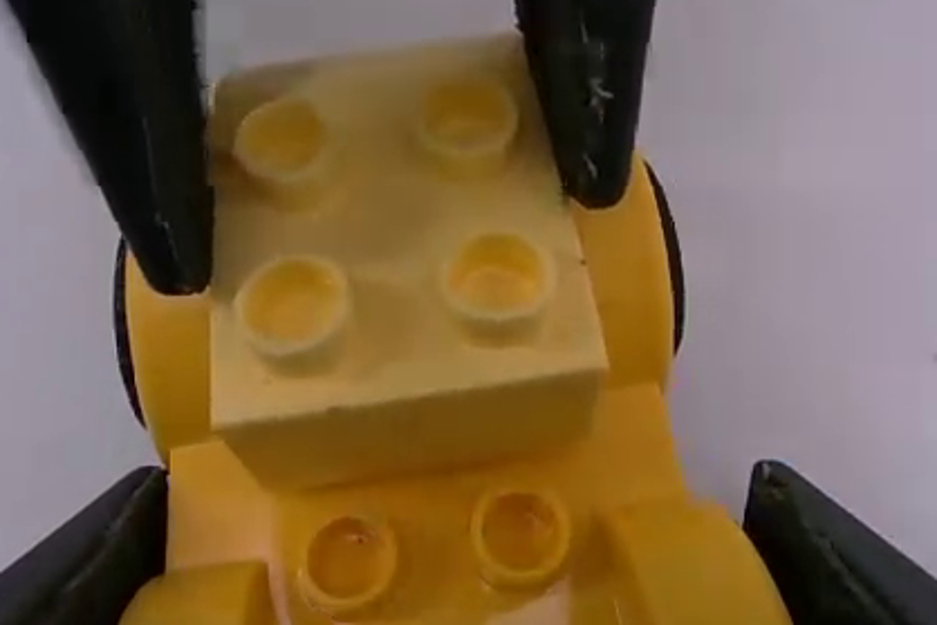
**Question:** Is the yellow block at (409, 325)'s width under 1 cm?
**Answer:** no

